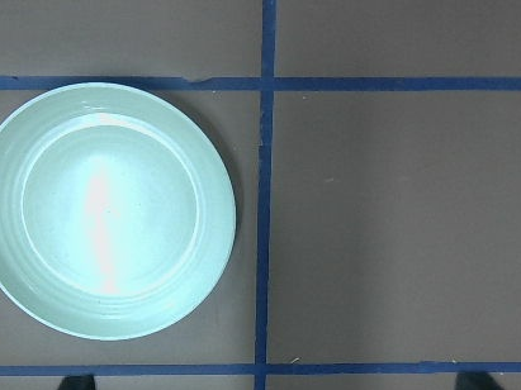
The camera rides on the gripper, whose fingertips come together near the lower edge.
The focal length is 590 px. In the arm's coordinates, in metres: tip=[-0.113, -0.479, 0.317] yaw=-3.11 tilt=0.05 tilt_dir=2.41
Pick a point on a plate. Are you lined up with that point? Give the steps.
Plate: at (104, 205)
Going straight down, the gripper lands at: (240, 193)
Error right in the picture: about -0.107 m
Error up in the picture: about -0.007 m
Picture right, in the arm's axes = (cos(yaw), sin(yaw)) = (cos(-3.11), sin(-3.11)) = (-1.000, -0.032)
Picture up, in the arm's axes = (-sin(yaw), cos(yaw)) = (0.032, -1.000)
Move = error right * picture right + error up * picture up = -0.107 * (-1.000, -0.032) + (-0.007) * (0.032, -1.000) = (0.107, 0.010) m
Target = tip + move = (-0.113, -0.479) + (0.107, 0.010) = (-0.006, -0.469) m
Distance to move = sqrt(0.107^2 + 0.010^2) = 0.107 m
Lined up (within 0.02 m)? 0.107 >= 0.02, so no
